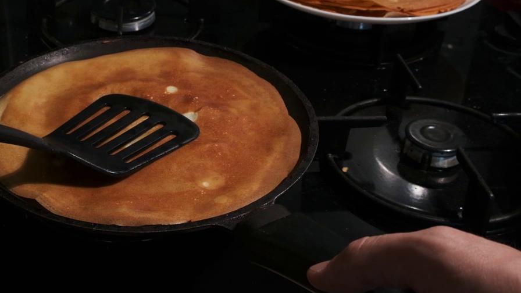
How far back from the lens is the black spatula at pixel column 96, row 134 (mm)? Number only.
658
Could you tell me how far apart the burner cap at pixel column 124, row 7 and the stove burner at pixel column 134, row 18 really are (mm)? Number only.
27
